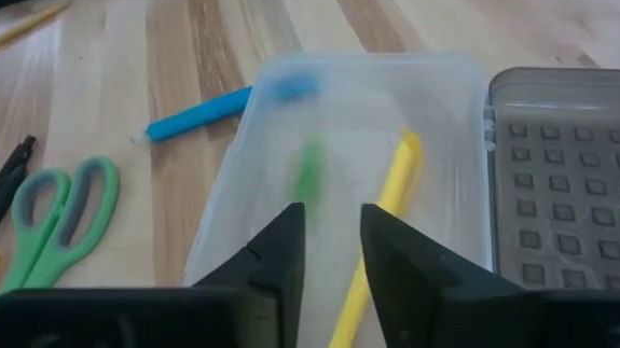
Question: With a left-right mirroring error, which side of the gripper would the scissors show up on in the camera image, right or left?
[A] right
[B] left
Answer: [A]

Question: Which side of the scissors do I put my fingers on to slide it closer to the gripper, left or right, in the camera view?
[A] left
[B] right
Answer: [A]

